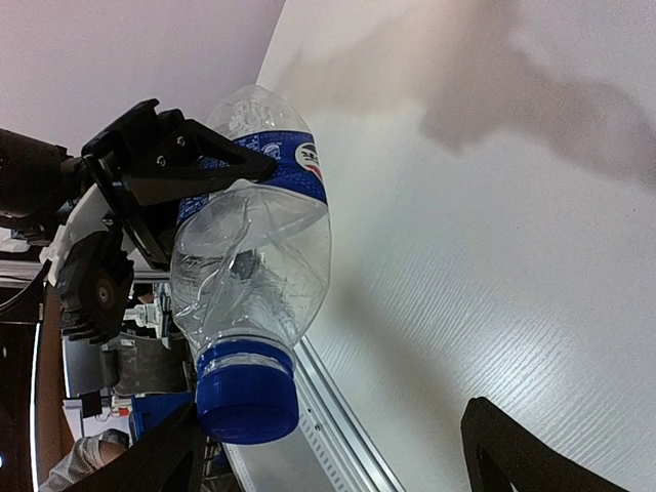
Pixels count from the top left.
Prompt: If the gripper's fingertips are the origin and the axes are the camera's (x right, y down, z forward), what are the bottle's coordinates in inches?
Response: -1.2, -1.8, 1.3

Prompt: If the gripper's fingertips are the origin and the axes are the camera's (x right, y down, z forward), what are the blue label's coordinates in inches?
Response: -0.7, -3.4, 2.9

